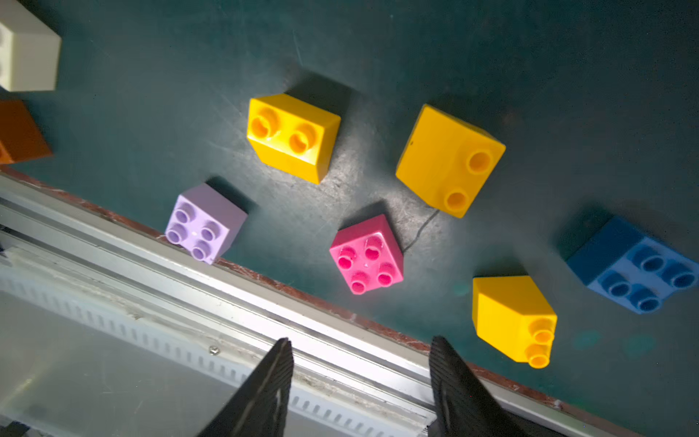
gripper move toward the pink brick at (x=365, y=251): 5 mm to the right, 13 mm up and 48 mm forward
